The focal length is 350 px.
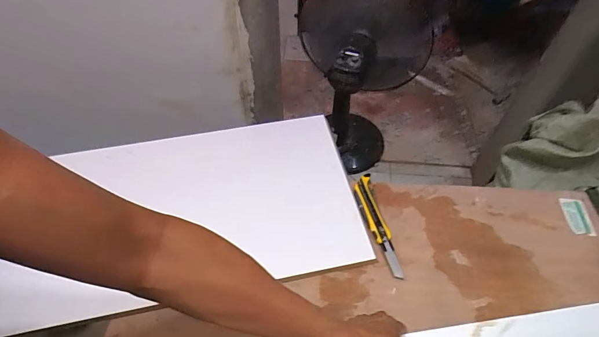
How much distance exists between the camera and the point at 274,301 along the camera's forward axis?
36.7 cm

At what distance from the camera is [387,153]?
1400 mm

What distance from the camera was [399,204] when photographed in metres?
0.698

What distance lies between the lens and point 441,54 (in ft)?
5.822

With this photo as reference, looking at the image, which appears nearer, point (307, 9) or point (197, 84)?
point (197, 84)

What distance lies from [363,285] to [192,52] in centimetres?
69.3

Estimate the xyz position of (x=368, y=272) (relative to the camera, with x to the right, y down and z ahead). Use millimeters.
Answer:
(119, 180, 611)

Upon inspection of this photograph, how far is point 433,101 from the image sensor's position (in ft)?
5.204

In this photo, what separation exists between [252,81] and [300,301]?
0.686m

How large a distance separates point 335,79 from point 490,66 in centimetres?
108.2

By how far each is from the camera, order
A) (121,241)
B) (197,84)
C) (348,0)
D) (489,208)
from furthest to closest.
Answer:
(348,0)
(197,84)
(489,208)
(121,241)

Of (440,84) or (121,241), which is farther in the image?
(440,84)

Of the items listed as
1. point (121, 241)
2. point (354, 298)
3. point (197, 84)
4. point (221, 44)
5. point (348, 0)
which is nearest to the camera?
point (121, 241)

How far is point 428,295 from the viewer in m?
0.588

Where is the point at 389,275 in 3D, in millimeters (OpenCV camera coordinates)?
(154, 184, 605)

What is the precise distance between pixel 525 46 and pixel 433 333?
5.126 feet

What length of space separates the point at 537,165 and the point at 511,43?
947 millimetres

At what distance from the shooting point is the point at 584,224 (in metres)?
0.660

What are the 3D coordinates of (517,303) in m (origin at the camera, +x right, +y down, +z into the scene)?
(0.356, 0.221, 0.579)

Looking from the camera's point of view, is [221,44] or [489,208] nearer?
[489,208]

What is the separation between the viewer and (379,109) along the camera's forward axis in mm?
1558

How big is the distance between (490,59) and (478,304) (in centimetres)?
146.4

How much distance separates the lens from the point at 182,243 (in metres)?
0.332
